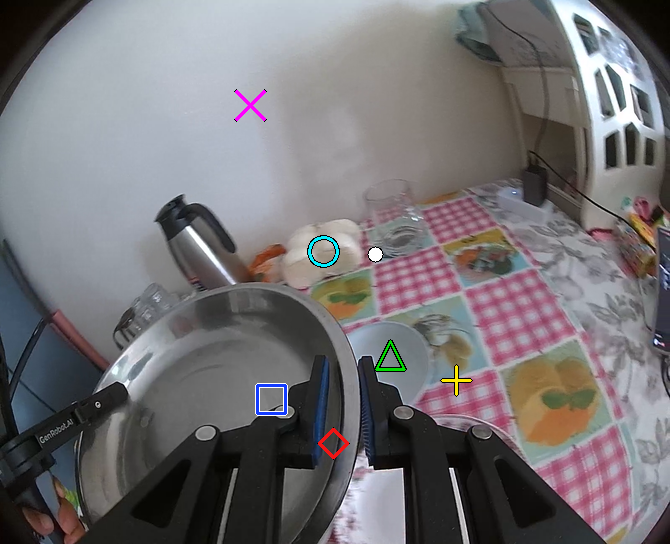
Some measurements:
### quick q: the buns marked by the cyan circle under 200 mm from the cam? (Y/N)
N

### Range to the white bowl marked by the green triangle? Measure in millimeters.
281

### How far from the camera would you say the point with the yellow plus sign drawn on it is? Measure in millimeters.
253

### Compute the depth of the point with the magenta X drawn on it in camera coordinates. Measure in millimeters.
427

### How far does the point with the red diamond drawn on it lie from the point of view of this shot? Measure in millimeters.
106

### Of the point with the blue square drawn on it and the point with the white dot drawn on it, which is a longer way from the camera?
point with the white dot drawn on it

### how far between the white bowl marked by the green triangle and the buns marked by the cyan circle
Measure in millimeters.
224

